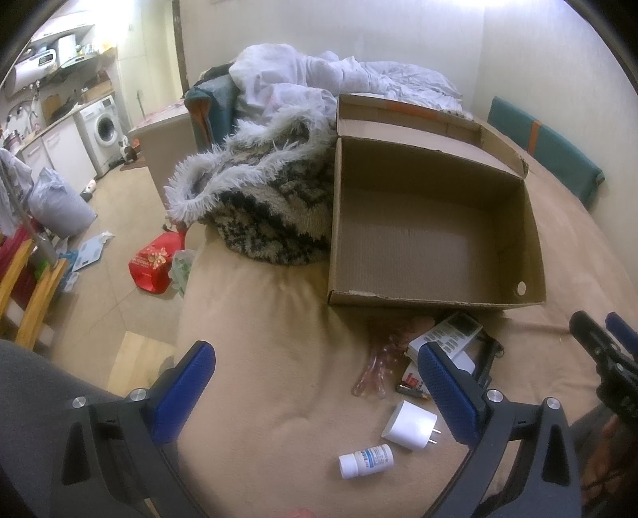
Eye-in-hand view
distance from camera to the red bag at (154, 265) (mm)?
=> It's roughly 825 mm from the lens.
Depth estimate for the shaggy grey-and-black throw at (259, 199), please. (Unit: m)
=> The depth is 0.310 m.
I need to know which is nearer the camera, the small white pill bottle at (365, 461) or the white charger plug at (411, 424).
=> Looks like the small white pill bottle.
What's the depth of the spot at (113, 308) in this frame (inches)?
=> Around 30.9 in.
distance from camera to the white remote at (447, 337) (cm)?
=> 23.9 cm or so.
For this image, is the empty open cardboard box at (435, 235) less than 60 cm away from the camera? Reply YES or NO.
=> YES
